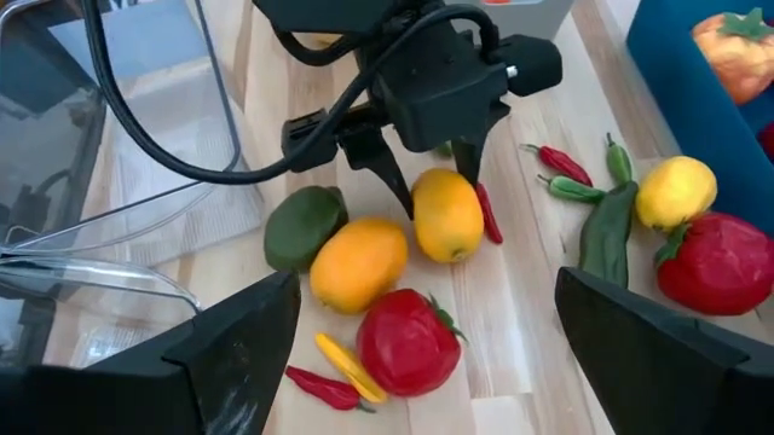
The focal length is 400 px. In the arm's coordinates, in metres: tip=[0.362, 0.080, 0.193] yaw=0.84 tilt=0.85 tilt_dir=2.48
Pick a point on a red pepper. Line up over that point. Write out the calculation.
Red pepper: pixel (406, 342)
Where the gripper would land: (428, 363)
Offset right in the picture: about -0.013 m
Offset up in the picture: about 0.011 m
Picture right, in the arm's axes = (cos(yaw), sin(yaw)) = (cos(0.84), sin(0.84)) = (0.667, 0.745)
Picture up, in the arm's axes = (-sin(yaw), cos(yaw)) = (-0.745, 0.667)
Move = offset right * picture right + offset up * picture up = -0.013 * (0.667, 0.745) + 0.011 * (-0.745, 0.667) = (-0.017, -0.002) m
New position = tip + move = (0.362, 0.080) + (-0.017, -0.002) = (0.345, 0.078) m
Length of the move = sqrt((-0.017)^2 + (-0.002)^2) = 0.017 m
Lined up already (within 0.02 m)? 0.017 < 0.02, so yes
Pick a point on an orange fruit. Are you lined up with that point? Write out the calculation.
Orange fruit: pixel (358, 262)
Where the gripper would land: (428, 363)
Offset right in the picture: about -0.045 m
Offset up in the picture: about 0.066 m
Picture right, in the arm's axes = (cos(yaw), sin(yaw)) = (cos(0.84), sin(0.84)) = (0.667, 0.745)
Picture up, in the arm's axes = (-sin(yaw), cos(yaw)) = (-0.745, 0.667)
Move = offset right * picture right + offset up * picture up = -0.045 * (0.667, 0.745) + 0.066 * (-0.745, 0.667) = (-0.079, 0.010) m
New position = tip + move = (0.362, 0.080) + (-0.079, 0.010) = (0.283, 0.090) m
Length of the move = sqrt((-0.079)^2 + 0.010^2) = 0.080 m
Lined up (within 0.02 m)? 0.080 >= 0.02, so no
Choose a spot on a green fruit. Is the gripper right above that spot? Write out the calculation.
Green fruit: pixel (304, 226)
Where the gripper would land: (428, 363)
Offset right in the picture: about -0.087 m
Offset up in the picture: about 0.097 m
Picture right, in the arm's axes = (cos(yaw), sin(yaw)) = (cos(0.84), sin(0.84)) = (0.667, 0.745)
Picture up, in the arm's axes = (-sin(yaw), cos(yaw)) = (-0.745, 0.667)
Move = offset right * picture right + offset up * picture up = -0.087 * (0.667, 0.745) + 0.097 * (-0.745, 0.667) = (-0.130, 0.000) m
New position = tip + move = (0.362, 0.080) + (-0.130, 0.000) = (0.232, 0.080) m
Length of the move = sqrt((-0.130)^2 + 0.000^2) = 0.130 m
Lined up (within 0.02 m)? 0.130 >= 0.02, so no
